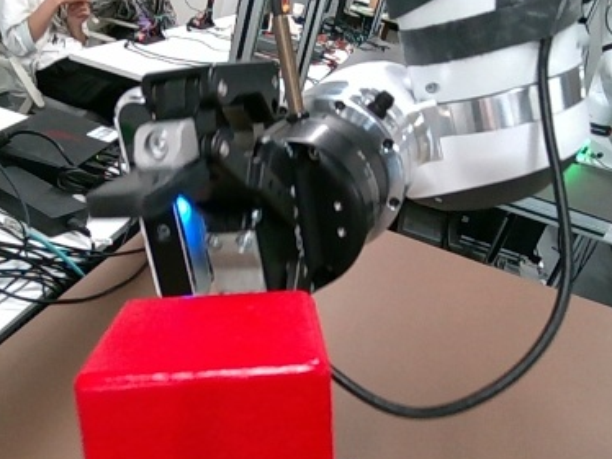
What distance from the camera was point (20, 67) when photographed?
245.4 centimetres

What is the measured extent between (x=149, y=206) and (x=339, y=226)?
93 mm

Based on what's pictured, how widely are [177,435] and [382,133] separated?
0.24m

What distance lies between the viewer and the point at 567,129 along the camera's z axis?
0.34 metres

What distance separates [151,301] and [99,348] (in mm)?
29

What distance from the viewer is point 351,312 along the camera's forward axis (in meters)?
1.02

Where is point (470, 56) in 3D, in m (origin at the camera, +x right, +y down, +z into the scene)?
(0.082, -0.087, 0.330)

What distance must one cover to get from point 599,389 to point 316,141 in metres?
0.90

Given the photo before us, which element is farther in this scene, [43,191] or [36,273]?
[43,191]

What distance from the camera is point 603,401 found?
98.6cm

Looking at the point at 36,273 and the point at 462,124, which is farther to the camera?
the point at 36,273

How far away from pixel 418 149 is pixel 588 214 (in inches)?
73.27

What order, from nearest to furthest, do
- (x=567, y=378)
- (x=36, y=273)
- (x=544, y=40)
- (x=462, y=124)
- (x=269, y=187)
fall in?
(x=269, y=187) → (x=544, y=40) → (x=462, y=124) → (x=36, y=273) → (x=567, y=378)

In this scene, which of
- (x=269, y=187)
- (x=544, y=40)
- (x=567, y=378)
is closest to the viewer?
(x=269, y=187)

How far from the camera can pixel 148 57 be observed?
2324 mm

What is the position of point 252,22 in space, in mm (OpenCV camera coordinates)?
(-106, -407, 1255)

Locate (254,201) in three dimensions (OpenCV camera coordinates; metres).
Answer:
(-0.024, -0.013, 0.296)

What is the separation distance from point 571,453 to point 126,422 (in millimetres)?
864

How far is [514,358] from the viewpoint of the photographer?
3.381ft

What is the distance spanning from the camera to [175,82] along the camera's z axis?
0.30 meters

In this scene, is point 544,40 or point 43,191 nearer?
point 544,40

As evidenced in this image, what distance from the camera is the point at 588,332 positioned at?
3.907ft

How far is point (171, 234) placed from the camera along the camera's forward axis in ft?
0.94
